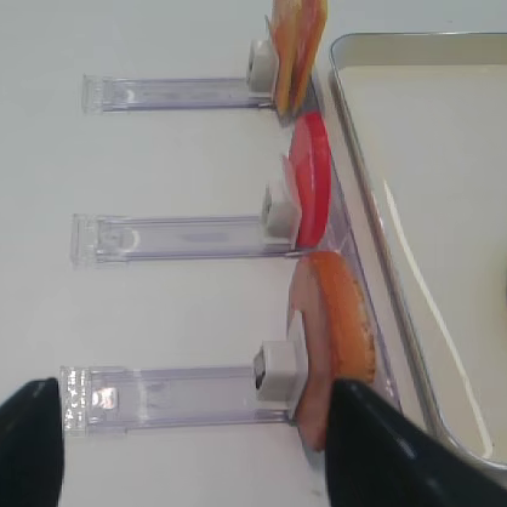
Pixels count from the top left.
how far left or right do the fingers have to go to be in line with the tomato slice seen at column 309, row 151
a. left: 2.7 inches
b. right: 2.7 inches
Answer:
b
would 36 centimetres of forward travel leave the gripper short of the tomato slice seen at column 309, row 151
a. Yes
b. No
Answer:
b
